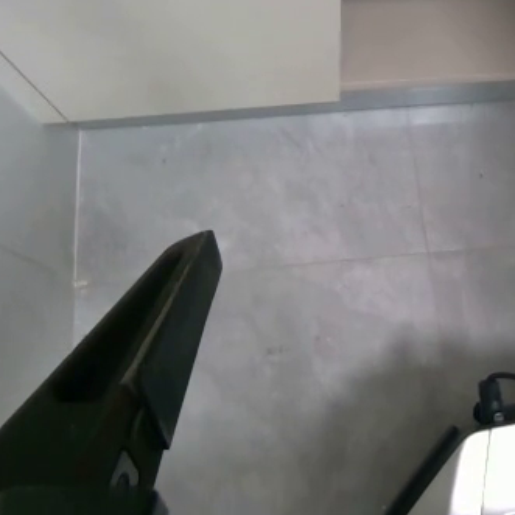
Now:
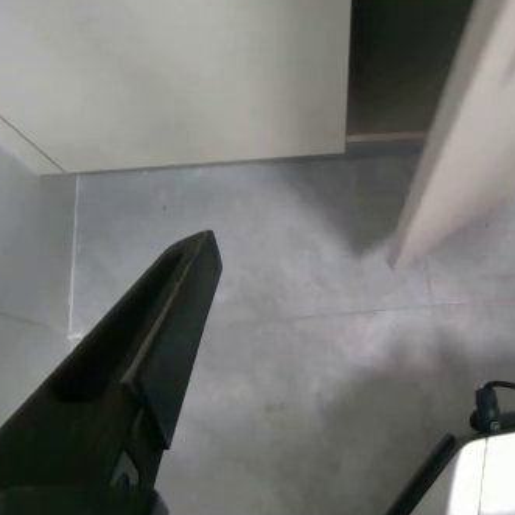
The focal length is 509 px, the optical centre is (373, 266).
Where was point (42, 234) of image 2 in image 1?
[47, 182]
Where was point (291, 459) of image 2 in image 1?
[292, 400]
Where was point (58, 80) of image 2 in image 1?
[59, 15]
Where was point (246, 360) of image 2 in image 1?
[247, 305]
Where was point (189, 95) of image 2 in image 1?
[186, 34]
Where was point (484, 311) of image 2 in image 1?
[478, 258]
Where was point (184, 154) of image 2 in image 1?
[183, 101]
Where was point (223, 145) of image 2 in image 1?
[220, 91]
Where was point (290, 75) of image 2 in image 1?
[283, 11]
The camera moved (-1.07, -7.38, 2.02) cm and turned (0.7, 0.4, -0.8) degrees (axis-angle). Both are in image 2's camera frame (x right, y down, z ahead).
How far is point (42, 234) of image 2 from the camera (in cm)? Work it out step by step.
Match in image 1: (47, 182)
Lens distortion: small
With the camera's turn undone = (47, 182) rotated by (-0.7, -0.4, 0.8) degrees = (44, 183)
Shift in y = 183 - 234 = -51 px
Pixels from centre = 183 - 266 = -83 px
Depth = (focal length * move down - pixels from centre * move ahead) / shift = (509 * (-7.38) - (-83) * 2.02) / (-51) = (-3756.42 - (-167.66)) / (-51) = -3588.76 / (-51) = 70.4 cm
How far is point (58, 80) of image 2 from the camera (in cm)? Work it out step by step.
Match in image 1: (59, 15)
Lens distortion: small
With the camera's turn undone = (59, 15) rotated by (-0.7, -0.4, 0.8) degrees = (59, 17)
Shift in y = 17 - 80 = -63 px
Pixels from centre = 17 - 266 = -249 px
Depth = (focal length * move down - pixels from centre * move ahead) / shift = (509 * (-7.38) - (-249) * 2.02) / (-63) = (-3756.42 - (-502.98)) / (-63) = -3253.44 / (-63) = 51.6 cm
